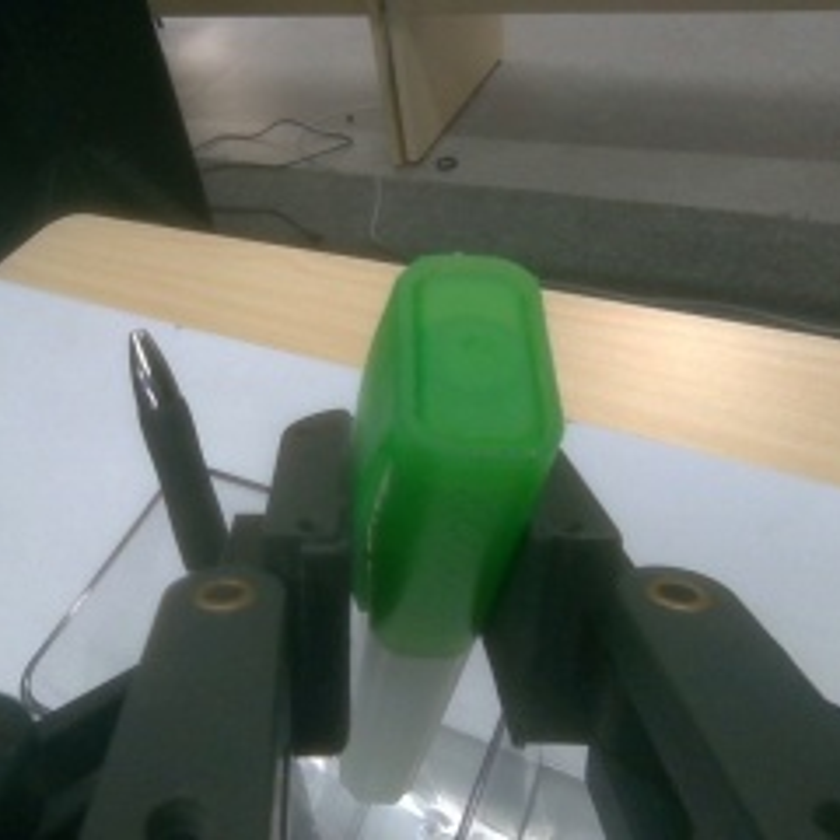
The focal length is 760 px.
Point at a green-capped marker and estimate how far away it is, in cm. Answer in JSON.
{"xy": [460, 428], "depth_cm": 7.1}
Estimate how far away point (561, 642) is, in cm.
8.0
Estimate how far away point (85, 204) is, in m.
1.312
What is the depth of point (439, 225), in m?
1.581
